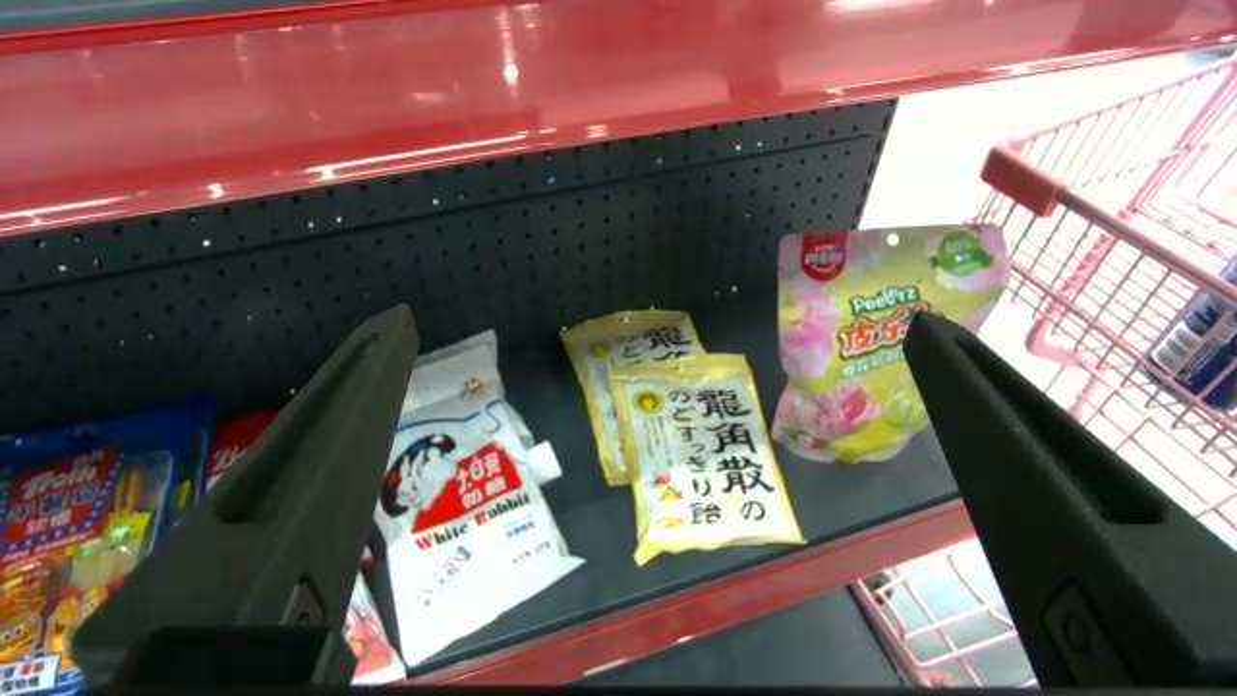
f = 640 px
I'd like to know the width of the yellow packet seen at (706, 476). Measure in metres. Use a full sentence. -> The true width of the yellow packet seen at (706, 476) is 0.120 metres.
